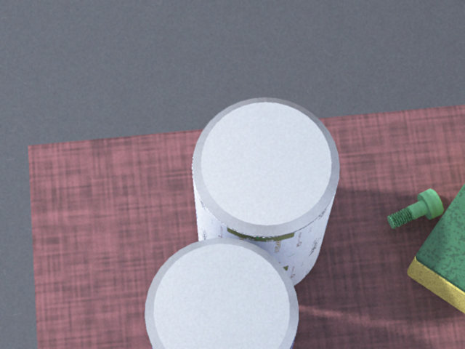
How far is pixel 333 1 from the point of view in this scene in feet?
5.026

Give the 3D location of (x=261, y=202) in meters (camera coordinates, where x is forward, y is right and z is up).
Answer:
(0.511, 0.013, -0.012)

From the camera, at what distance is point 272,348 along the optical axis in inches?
19.30

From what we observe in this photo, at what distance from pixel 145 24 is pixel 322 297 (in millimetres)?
949

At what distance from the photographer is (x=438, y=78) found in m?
1.496

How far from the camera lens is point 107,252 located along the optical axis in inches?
24.80

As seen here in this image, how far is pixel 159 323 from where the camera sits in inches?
19.44

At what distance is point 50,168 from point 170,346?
0.617 feet

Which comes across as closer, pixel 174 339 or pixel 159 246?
pixel 174 339

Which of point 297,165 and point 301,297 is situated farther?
point 301,297

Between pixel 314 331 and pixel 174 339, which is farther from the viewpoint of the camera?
pixel 314 331

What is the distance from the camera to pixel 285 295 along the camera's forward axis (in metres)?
0.498

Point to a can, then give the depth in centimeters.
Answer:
(267, 180), 51.5 centimeters

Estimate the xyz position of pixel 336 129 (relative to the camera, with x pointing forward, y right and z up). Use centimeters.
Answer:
(65.3, 5.8, 2.5)

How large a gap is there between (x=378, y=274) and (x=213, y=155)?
5.98 inches

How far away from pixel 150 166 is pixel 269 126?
0.139 meters

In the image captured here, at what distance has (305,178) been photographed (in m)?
0.515

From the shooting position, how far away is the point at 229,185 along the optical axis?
0.514 m
